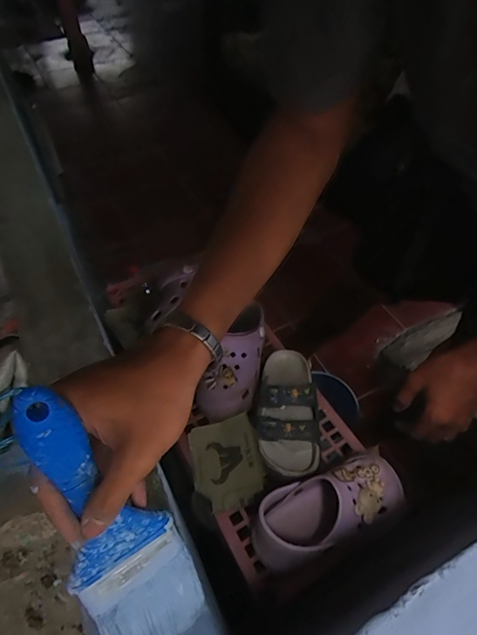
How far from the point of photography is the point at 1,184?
0.76 metres

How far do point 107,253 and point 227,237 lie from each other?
140.6 cm

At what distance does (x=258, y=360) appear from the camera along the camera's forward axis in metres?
0.58

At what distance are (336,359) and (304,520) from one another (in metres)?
0.76

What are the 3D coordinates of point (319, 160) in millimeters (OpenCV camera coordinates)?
(68, -132, 331)

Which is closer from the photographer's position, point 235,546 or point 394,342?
point 235,546

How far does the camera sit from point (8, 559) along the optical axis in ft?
2.13

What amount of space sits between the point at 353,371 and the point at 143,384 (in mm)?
1040

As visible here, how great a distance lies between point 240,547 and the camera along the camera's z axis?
47.1 centimetres

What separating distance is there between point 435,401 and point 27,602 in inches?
26.72

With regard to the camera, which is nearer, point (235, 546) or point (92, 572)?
point (92, 572)

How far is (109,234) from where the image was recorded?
1.63 metres

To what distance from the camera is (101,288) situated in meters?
1.54

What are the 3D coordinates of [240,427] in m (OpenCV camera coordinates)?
(0.003, 0.147, 0.528)

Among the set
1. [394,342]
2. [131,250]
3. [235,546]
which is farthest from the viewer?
[131,250]

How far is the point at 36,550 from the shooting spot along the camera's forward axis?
2.149 ft

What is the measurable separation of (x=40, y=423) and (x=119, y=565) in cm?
12.9

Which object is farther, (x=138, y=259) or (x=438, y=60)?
(x=138, y=259)

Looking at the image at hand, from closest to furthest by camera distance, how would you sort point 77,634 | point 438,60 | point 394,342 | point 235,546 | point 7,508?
1. point 438,60
2. point 235,546
3. point 77,634
4. point 7,508
5. point 394,342

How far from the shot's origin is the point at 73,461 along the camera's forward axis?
22.2cm

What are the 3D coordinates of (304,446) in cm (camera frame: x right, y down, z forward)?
(8.7, 17.1, 52.1)

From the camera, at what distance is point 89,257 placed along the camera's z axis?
1.53 metres

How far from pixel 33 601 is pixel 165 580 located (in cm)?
49.3
